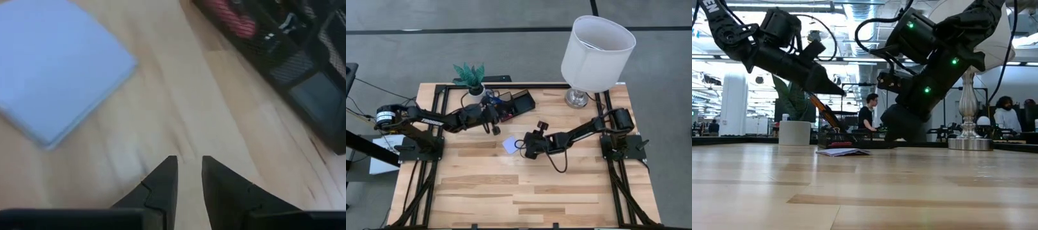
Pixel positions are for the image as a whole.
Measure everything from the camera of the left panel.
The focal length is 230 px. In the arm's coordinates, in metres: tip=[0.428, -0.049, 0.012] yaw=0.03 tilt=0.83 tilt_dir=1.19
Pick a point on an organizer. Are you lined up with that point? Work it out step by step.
Organizer: at (312, 89)
Going straight down, the gripper lands at: (166, 172)
Offset right in the picture ≈ 0.163 m
Offset up in the picture ≈ 0.096 m
Picture right, in the arm's axes = (cos(yaw), sin(yaw)) = (cos(0.03), sin(0.03)) = (1.000, 0.030)
Picture up, in the arm's axes = (-sin(yaw), cos(yaw)) = (-0.030, 1.000)
Move = offset right × picture right + offset up × picture up = 0.163 × (1.000, 0.030) + 0.096 × (-0.030, 1.000) = (0.160, 0.101) m
Goal = tip + move = (0.428, -0.049) + (0.160, 0.101) = (0.588, 0.052) m
Length of the move = √(0.160² + 0.101²) = 0.189 m
Lined up (within 0.02 m)? 0.189 ≥ 0.02, so no
